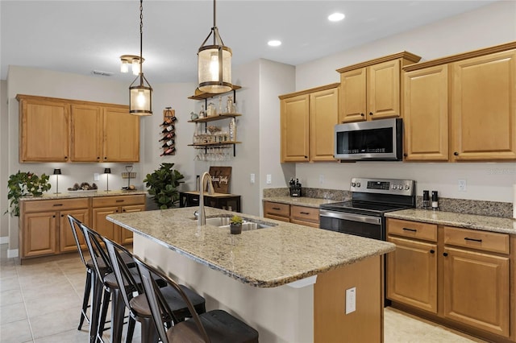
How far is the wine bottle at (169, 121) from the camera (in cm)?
614.8
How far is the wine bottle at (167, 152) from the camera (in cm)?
614.5
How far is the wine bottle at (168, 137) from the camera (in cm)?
616.0
